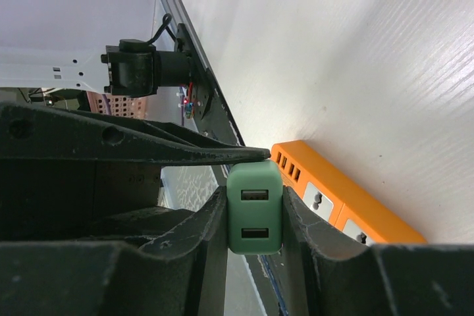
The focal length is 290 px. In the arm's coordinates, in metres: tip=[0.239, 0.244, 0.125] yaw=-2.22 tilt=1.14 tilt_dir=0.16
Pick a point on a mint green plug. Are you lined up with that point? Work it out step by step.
Mint green plug: at (255, 184)
Where the gripper would land if lowered vertically: (390, 163)
Gap right in the picture ~ 0.018 m, after correcting for the viewing angle (in raw pixels, the point is left of the landing spot)
Gap up in the picture ~ 0.010 m, after correcting for the viewing angle (in raw pixels, the point is below the landing spot)
Picture right, in the arm's axes = (cos(yaw), sin(yaw)) = (cos(-2.22), sin(-2.22)) = (-0.605, -0.797)
Picture up, in the arm's axes = (-sin(yaw), cos(yaw)) = (0.797, -0.605)
Move = gap right * picture right + gap up * picture up = 0.018 * (-0.605, -0.797) + 0.010 * (0.797, -0.605) = (-0.003, -0.020) m
New position = tip + move = (0.239, 0.244) + (-0.003, -0.020) = (0.236, 0.224) m
Distance to move = sqrt((-0.003)**2 + (-0.020)**2) = 0.02022 m
Lined up (within 0.02 m)? 0.02022 >= 0.02, so no
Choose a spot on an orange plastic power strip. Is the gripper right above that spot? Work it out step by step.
Orange plastic power strip: at (336, 199)
Where the gripper would land if lowered vertically: (390, 163)
Gap right in the picture ~ -0.023 m
Gap up in the picture ~ -0.030 m
Picture right, in the arm's axes = (cos(yaw), sin(yaw)) = (cos(-2.22), sin(-2.22)) = (-0.605, -0.797)
Picture up, in the arm's axes = (-sin(yaw), cos(yaw)) = (0.797, -0.605)
Move = gap right * picture right + gap up * picture up = -0.023 * (-0.605, -0.797) + (-0.030) * (0.797, -0.605) = (-0.010, 0.036) m
New position = tip + move = (0.239, 0.244) + (-0.010, 0.036) = (0.229, 0.280) m
Distance to move = sqrt((-0.010)**2 + 0.036**2) = 0.037 m
Lined up (within 0.02 m)? 0.037 >= 0.02, so no
